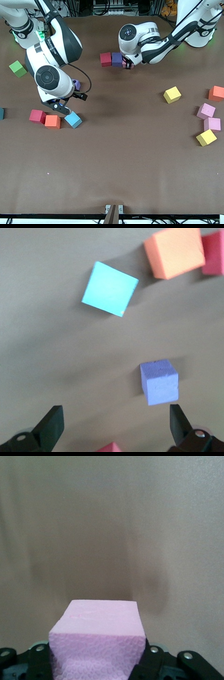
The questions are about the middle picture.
(1) How far away along the pointing direction is the light blue block at (110,288) from the gripper fingertips?
1) 10.0 cm 2) 18.4 cm 3) 5.5 cm
Solution: 1
(2) Is the closest approach of the TCP's axis to the lone purple block at (159,382) within 4 cm?
1) Yes 2) No
Solution: 2
(3) what's the forward distance to the lone purple block at (159,382) from the fingertips along the tool axis
1) 42.4 cm 2) 25.7 cm 3) 15.6 cm 4) 69.9 cm
Solution: 3
(4) Tell me the along-axis distance from the gripper's tips to the orange block at (174,253).
1) 9.4 cm 2) 13.7 cm
Solution: 1
(5) side-to-side offset of the orange block at (174,253) from fingertips
1) left: 7.3 cm 2) right: 7.3 cm
Solution: 2
